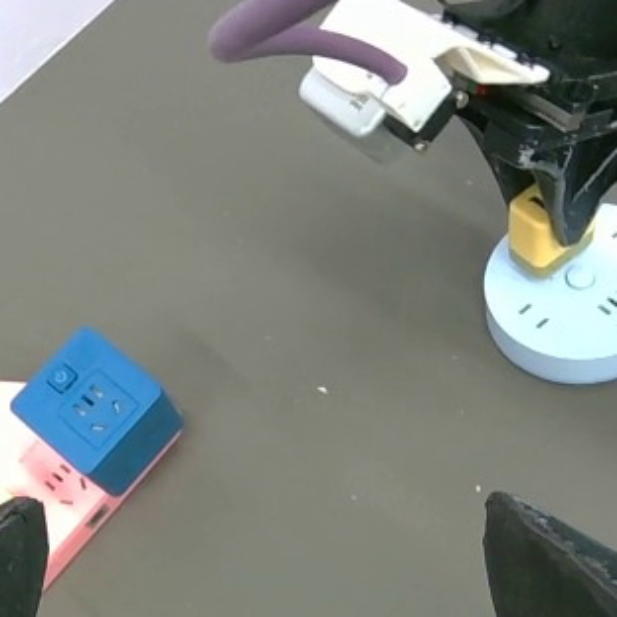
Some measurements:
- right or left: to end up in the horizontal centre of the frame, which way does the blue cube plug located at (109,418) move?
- right
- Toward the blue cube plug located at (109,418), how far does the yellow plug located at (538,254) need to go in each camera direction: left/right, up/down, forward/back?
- left by 22 centimeters; down by 8 centimeters; back by 1 centimeter
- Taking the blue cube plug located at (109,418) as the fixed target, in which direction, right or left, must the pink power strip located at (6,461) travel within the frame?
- right
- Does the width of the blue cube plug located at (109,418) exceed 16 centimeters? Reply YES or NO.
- NO
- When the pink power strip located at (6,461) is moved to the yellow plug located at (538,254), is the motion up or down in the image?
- up
